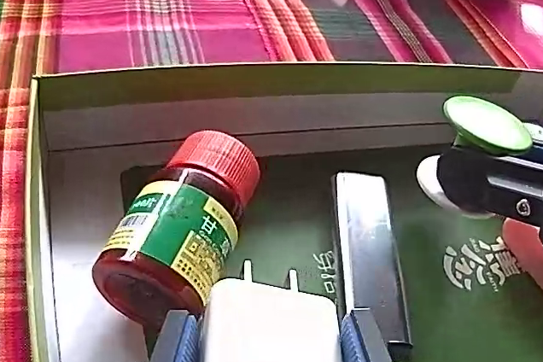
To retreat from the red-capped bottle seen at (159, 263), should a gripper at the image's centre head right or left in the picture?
right

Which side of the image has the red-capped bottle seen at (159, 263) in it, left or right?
left

